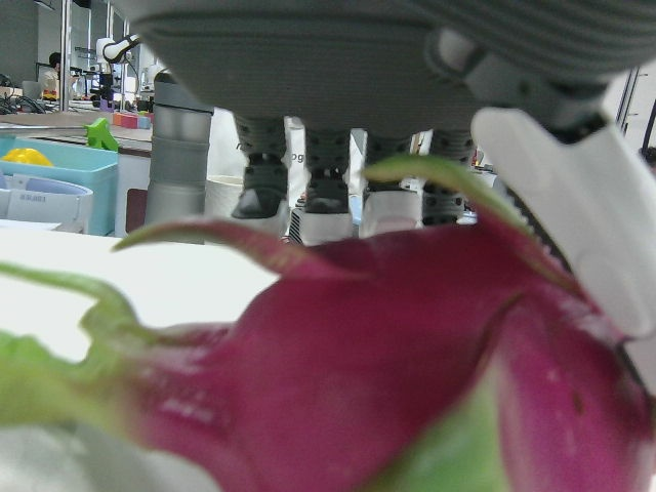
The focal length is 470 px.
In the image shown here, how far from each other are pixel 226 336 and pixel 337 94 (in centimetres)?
6.0

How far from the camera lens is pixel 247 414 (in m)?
0.100

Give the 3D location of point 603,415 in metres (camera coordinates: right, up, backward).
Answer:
(0.048, -0.030, -0.084)

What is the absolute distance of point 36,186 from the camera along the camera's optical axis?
0.543 metres

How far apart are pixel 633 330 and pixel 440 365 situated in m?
0.034

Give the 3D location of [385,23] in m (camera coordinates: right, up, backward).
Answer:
(0.009, 0.034, -0.074)

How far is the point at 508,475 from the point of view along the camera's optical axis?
8.7cm

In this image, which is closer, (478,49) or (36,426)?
(478,49)

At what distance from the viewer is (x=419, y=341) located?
9.6cm

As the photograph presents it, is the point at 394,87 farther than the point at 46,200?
No

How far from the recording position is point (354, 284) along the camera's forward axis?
0.344 ft

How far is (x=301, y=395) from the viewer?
0.319ft

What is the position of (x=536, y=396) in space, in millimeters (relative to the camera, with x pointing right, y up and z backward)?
(37, -28, -86)

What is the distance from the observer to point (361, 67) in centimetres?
8.2

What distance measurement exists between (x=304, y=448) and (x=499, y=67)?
0.253 ft

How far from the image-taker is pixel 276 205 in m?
0.158

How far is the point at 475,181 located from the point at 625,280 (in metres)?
0.040

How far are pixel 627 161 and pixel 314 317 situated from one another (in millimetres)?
64

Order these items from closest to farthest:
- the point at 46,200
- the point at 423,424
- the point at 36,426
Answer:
the point at 423,424 < the point at 36,426 < the point at 46,200

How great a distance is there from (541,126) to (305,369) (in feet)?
0.209

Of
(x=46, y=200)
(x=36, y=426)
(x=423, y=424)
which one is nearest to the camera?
(x=423, y=424)

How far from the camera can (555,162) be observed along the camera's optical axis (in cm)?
7.2

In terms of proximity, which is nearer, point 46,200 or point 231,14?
point 231,14
